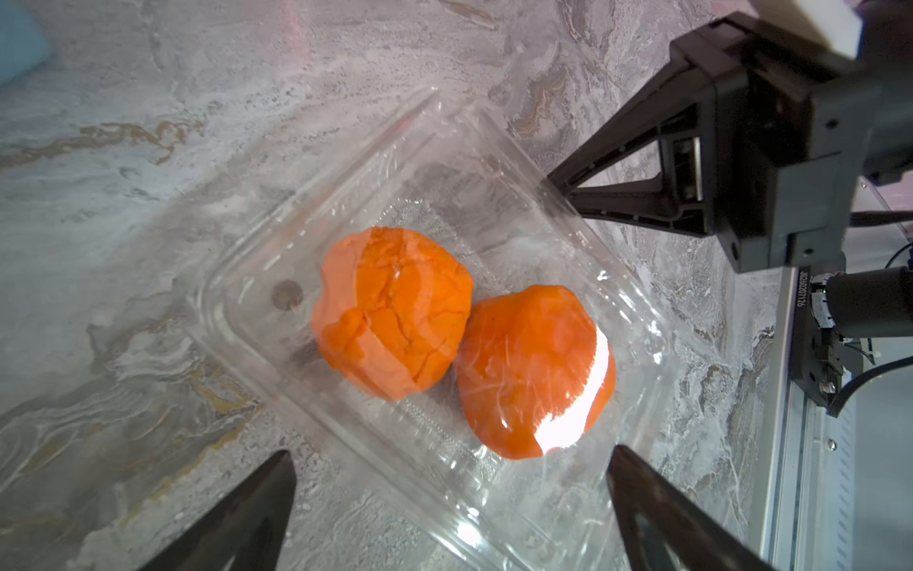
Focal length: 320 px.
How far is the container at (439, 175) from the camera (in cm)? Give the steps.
Real size ~ 21.7 cm
Edges: (353, 469), (597, 237)
Size in the image = sqrt((597 - 353)**2 + (469 - 237)**2) = 337 px
Depth = focal length * real size / size in the image = 320 * 21.7 / 337 = 20.6 cm
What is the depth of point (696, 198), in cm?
15.3
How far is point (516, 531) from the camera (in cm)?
18.0
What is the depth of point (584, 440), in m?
0.21
